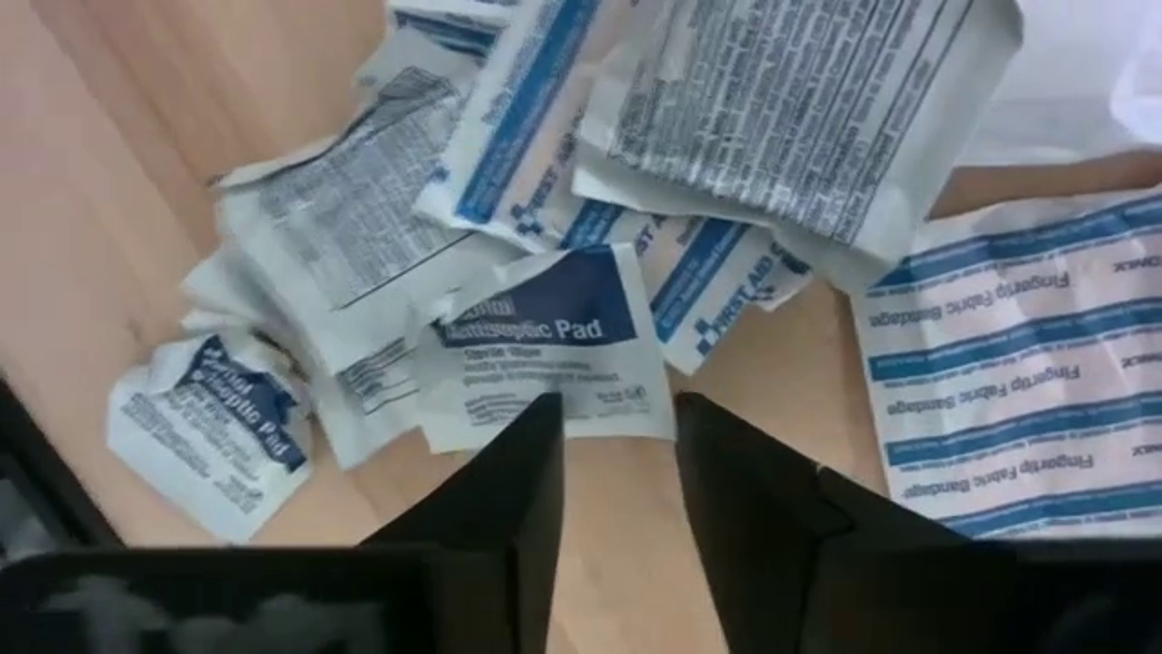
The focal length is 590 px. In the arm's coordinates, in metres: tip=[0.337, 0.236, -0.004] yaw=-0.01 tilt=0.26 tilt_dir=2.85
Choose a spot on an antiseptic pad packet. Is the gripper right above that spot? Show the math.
Antiseptic pad packet: pixel (543, 355)
Going straight down, the gripper lands at: (636, 426)
Gap right in the image ~ -0.014 m
Gap up in the image ~ 0.016 m
Image right, in the arm's axes = (cos(yaw), sin(yaw)) = (cos(-0.01), sin(-0.01)) = (1.000, -0.010)
Image up, in the arm's axes = (-sin(yaw), cos(yaw)) = (0.010, 1.000)
Move = gap right * image right + gap up * image up = -0.014 * (1.000, -0.010) + 0.016 * (0.010, 1.000) = (-0.014, 0.016) m
Target = tip + move = (0.337, 0.236) + (-0.014, 0.016) = (0.323, 0.252) m
Distance to move = sqrt((-0.014)**2 + 0.016**2) = 0.021 m
Lined up (within 0.02 m)? 0.021 >= 0.02, so no
